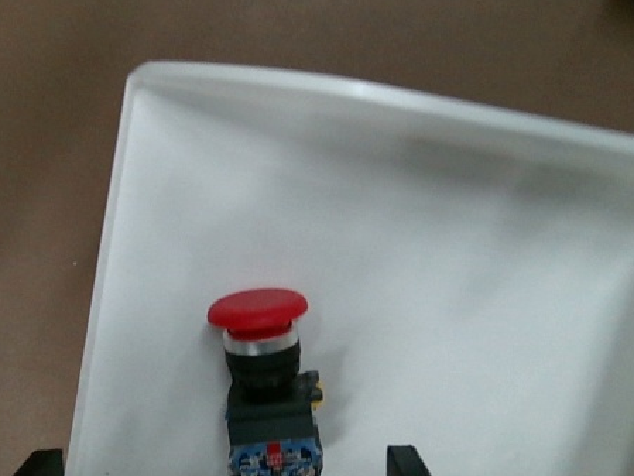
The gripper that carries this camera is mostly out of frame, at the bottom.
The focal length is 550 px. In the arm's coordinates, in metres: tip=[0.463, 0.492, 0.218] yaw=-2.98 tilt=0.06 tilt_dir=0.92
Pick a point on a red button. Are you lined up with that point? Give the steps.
Red button: pixel (253, 314)
Spot straight below the gripper: (247, 343)
Offset right in the image: about 0.002 m
Offset up in the image: about 0.015 m
Image right, in the arm's axes = (cos(yaw), sin(yaw)) = (cos(-2.98), sin(-2.98)) = (-0.987, -0.161)
Image up, in the arm's axes = (-sin(yaw), cos(yaw)) = (0.161, -0.987)
Move = offset right * image right + offset up * image up = 0.002 * (-0.987, -0.161) + 0.015 * (0.161, -0.987) = (0.000, -0.015) m
Target = tip + move = (0.463, 0.492) + (0.000, -0.015) = (0.463, 0.477) m
Distance to move = sqrt(0.000^2 + (-0.015)^2) = 0.015 m
Lined up (within 0.02 m)? 0.015 < 0.02, so yes
